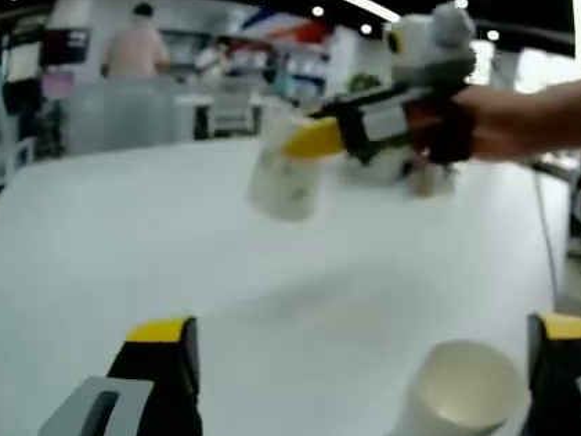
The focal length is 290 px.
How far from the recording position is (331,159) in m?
1.016

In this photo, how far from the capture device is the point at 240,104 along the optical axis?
2.805m

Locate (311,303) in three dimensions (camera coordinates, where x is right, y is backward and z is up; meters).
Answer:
(0.024, -0.359, -0.107)

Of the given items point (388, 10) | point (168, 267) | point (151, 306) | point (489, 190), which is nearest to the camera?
point (151, 306)

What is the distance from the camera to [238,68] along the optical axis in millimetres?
4728

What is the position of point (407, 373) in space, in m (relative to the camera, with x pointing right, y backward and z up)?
(0.111, -0.257, -0.164)

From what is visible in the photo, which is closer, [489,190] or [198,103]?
[489,190]

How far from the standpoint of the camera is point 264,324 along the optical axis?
32.3cm

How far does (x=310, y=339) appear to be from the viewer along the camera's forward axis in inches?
12.03

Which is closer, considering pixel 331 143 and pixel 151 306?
pixel 331 143

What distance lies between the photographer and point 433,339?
0.974 feet

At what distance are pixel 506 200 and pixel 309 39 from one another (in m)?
5.685

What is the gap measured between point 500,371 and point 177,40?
5.326m

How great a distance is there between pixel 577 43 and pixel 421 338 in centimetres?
454.6

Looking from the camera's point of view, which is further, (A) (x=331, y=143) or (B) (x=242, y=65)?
(B) (x=242, y=65)

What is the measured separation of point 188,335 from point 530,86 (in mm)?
5651

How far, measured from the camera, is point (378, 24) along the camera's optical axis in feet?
16.867

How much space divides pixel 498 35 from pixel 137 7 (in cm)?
547.2

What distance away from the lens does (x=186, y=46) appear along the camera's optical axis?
4127 millimetres

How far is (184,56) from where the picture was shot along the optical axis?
4.173 meters

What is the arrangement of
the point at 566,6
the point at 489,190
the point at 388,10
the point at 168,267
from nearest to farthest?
the point at 168,267
the point at 489,190
the point at 566,6
the point at 388,10

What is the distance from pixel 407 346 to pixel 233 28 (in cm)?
554.2

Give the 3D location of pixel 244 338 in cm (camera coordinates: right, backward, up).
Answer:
(-5.5, -30.1, -13.0)
